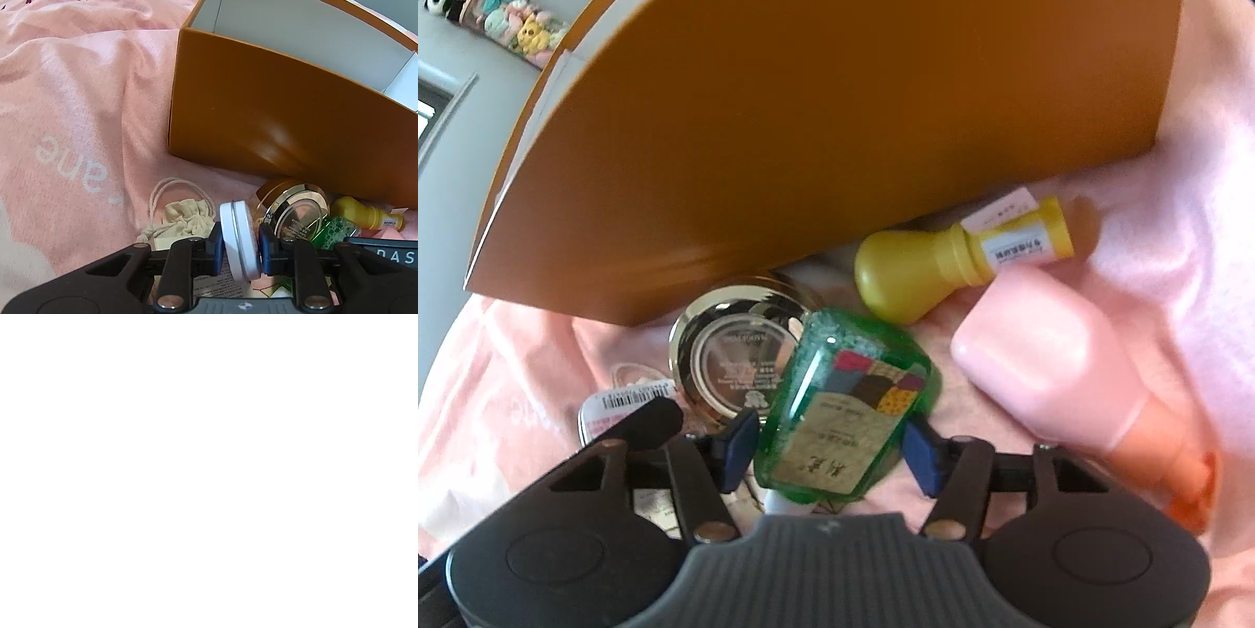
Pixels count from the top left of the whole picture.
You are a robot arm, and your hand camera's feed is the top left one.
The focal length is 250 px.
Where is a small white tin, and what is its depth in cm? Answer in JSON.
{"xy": [239, 241], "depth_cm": 12.1}
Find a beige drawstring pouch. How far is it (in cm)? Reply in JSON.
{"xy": [184, 219], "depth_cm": 17.3}
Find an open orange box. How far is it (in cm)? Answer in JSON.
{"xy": [310, 123], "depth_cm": 15.6}
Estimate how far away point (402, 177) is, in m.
0.20
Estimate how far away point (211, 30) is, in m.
0.28
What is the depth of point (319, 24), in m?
0.28
